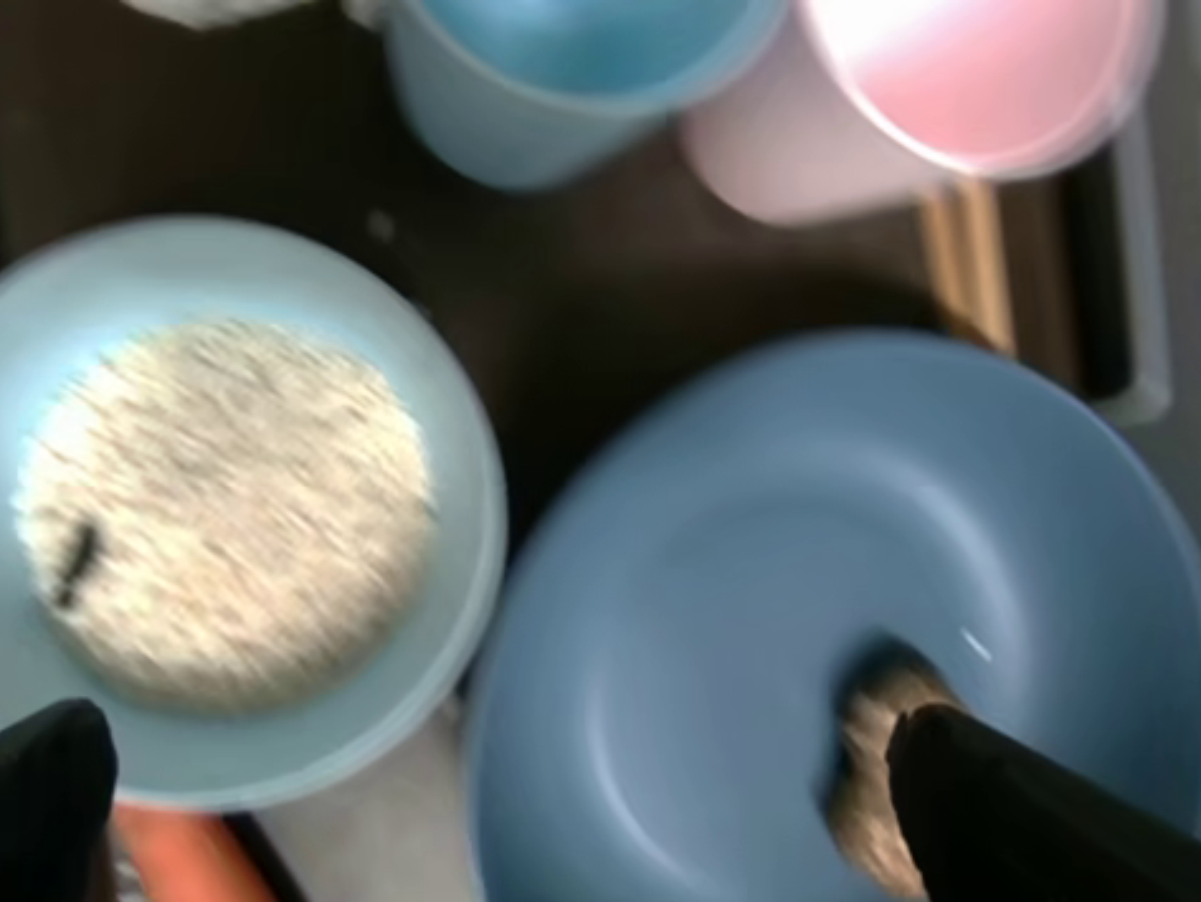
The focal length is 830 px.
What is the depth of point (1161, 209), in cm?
21.5
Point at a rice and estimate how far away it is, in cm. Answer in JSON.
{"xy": [231, 454], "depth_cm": 19.6}
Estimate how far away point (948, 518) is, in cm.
23.7
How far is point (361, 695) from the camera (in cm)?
18.6
